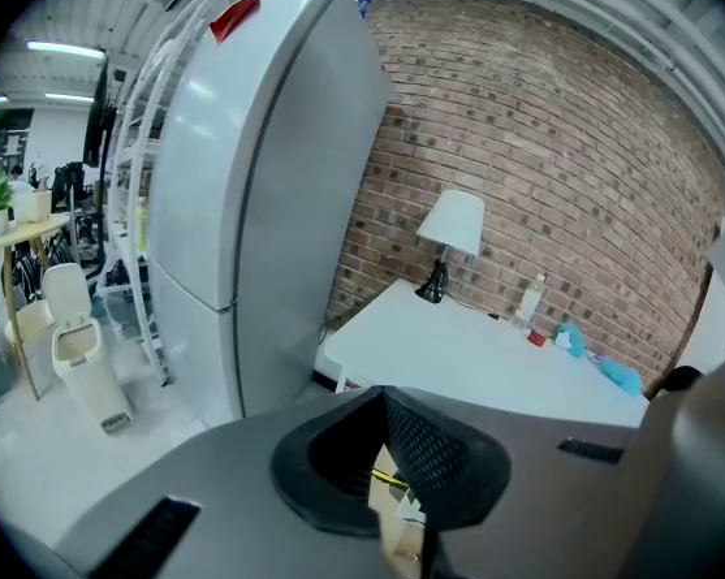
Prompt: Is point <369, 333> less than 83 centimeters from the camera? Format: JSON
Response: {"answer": true}

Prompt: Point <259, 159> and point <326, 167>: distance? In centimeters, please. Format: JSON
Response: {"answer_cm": 23.3}

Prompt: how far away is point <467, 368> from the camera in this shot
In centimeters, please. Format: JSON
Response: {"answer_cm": 33.9}

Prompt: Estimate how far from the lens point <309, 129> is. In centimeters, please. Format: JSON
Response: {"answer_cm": 38.5}

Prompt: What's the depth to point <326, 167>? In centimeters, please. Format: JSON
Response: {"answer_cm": 51.1}

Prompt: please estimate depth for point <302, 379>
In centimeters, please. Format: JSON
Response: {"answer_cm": 97.4}

